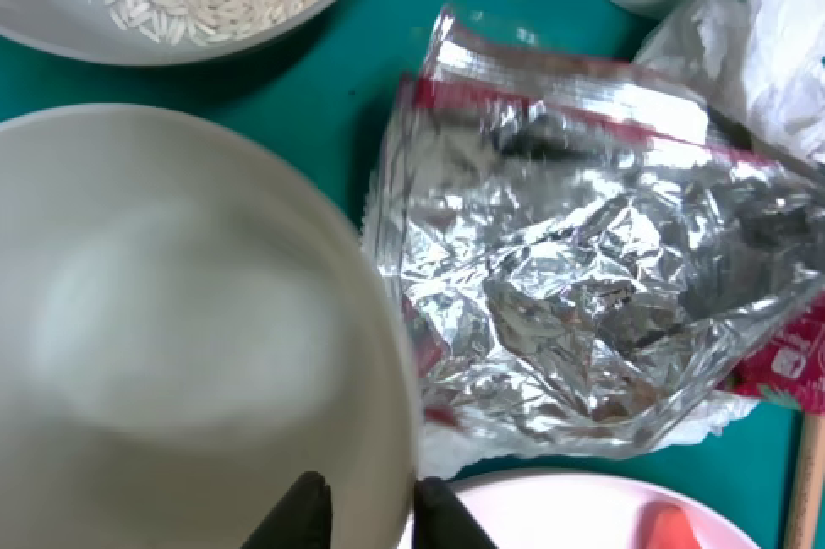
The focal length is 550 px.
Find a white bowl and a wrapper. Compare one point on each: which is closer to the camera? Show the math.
White bowl: pixel (119, 347), depth ≈ 14.4 cm
Wrapper: pixel (602, 250), depth ≈ 12.2 cm
Comparison: 12.2 < 14.4
Answer: wrapper
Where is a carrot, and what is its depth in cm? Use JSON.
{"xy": [666, 543], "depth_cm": 17.1}
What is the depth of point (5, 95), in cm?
14.1
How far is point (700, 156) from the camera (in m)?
0.115
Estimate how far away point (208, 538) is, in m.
0.141
